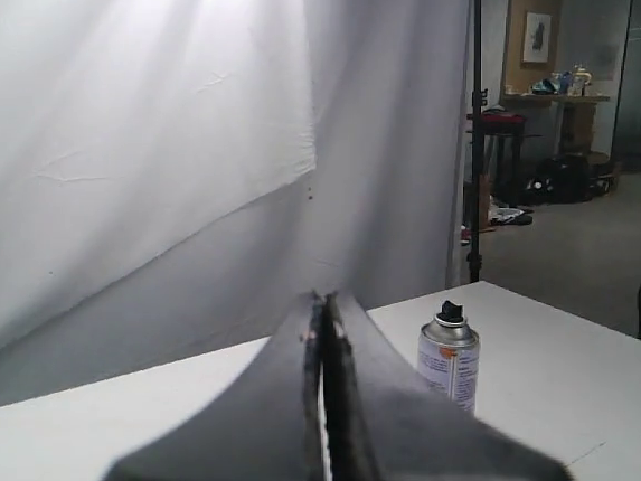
est. distance the dark pole at (477, 120) to the spot at pixel (52, 110): 3.2 feet
closer: the spot at pixel (52, 110) or the dark pole at (477, 120): the spot at pixel (52, 110)
Distance (the spot at pixel (137, 204), the spot at pixel (505, 93)): 15.8 feet
the spot at pixel (517, 260) or the spot at pixel (462, 62) farther away: the spot at pixel (517, 260)
less depth (the spot at pixel (572, 459) vs the spot at pixel (137, 204)): the spot at pixel (572, 459)
camera range to the spot at pixel (505, 93): 16.8 feet
